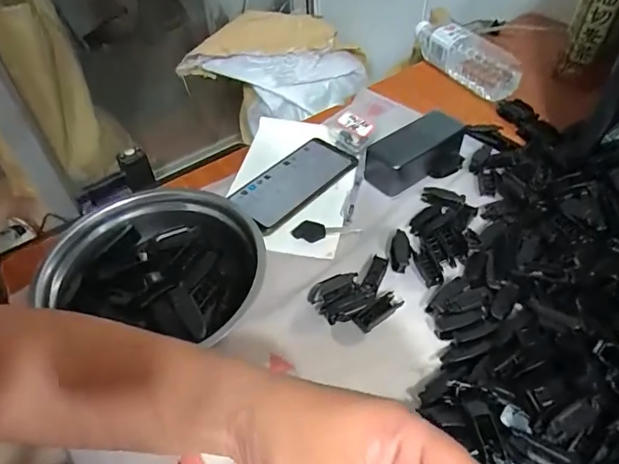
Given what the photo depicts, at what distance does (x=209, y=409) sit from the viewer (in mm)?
211

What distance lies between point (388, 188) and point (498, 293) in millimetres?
178

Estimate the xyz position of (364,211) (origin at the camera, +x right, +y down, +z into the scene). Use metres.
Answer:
(0.064, -0.024, 0.519)

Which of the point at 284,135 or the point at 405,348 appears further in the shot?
the point at 284,135

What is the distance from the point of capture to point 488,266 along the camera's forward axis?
0.45 metres

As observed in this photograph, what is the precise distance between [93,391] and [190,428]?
0.06 meters

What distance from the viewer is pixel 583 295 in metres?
0.41

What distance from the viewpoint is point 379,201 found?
1.739ft

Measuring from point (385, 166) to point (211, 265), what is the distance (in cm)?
23.7

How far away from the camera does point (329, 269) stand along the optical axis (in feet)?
1.50

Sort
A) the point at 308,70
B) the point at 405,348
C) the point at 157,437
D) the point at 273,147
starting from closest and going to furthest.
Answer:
the point at 157,437, the point at 405,348, the point at 273,147, the point at 308,70

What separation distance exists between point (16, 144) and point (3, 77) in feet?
0.63

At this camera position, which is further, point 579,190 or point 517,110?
point 517,110

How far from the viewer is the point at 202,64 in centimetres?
112.4

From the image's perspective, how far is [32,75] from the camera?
104.0 centimetres

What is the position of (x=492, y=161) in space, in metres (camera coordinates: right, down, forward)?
(0.228, -0.088, 0.553)

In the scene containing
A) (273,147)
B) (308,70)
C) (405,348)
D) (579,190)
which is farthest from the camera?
(308,70)

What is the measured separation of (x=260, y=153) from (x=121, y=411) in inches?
15.02

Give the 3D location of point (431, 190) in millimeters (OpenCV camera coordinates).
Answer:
(145, -50, 527)

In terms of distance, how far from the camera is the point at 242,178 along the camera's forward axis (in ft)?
1.78

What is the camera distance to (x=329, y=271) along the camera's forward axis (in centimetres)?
45.6

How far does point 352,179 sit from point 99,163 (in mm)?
1097
